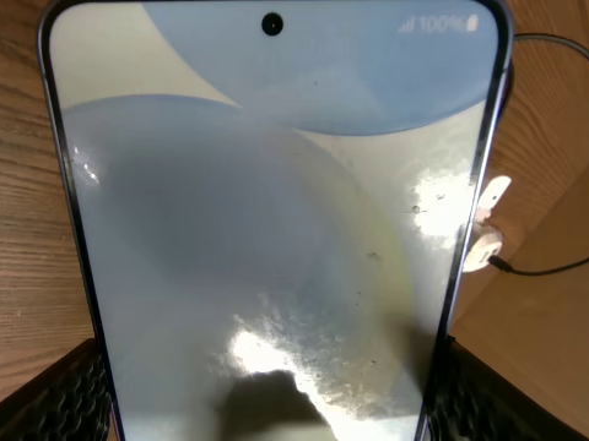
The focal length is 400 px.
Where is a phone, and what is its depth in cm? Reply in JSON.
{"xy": [273, 124], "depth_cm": 6.7}
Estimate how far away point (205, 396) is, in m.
0.09
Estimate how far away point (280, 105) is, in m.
0.07
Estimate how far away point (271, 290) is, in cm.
8.0
